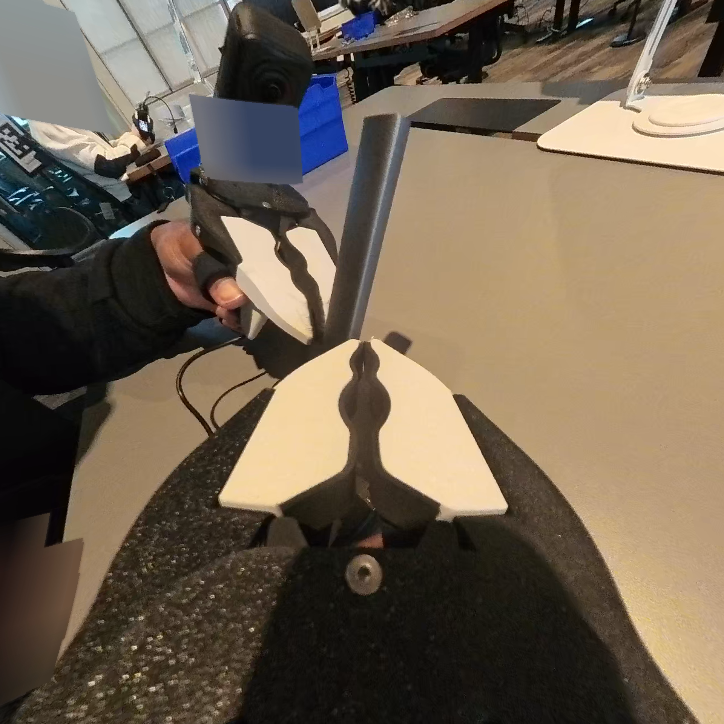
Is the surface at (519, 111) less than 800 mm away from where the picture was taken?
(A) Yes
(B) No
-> (A)
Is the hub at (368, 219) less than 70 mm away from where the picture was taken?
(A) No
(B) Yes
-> (A)
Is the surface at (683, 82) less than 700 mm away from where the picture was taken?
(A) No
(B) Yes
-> (B)
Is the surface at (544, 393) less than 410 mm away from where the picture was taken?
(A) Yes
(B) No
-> (A)
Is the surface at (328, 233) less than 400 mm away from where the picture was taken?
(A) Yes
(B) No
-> (A)
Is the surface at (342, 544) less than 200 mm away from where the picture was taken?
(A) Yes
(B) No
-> (A)
